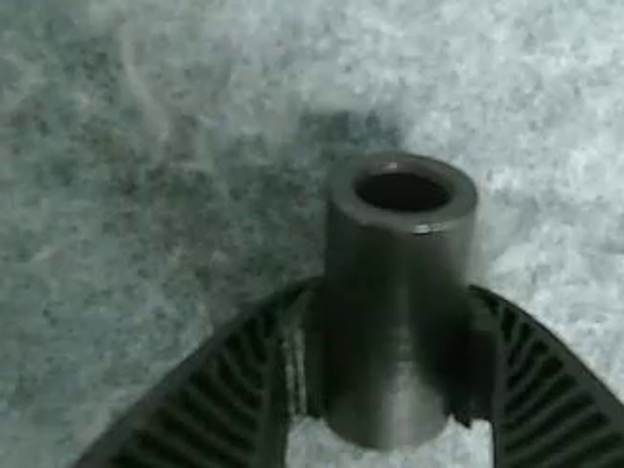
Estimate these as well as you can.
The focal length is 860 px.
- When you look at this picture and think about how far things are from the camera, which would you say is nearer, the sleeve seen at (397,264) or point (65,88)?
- the sleeve seen at (397,264)
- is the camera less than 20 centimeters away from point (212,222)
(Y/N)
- Y
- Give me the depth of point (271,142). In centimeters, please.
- about 12.1 centimeters
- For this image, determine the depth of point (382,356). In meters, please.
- about 0.104 meters
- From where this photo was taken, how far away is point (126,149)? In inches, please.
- about 4.8 inches
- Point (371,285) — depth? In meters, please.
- about 0.099 meters
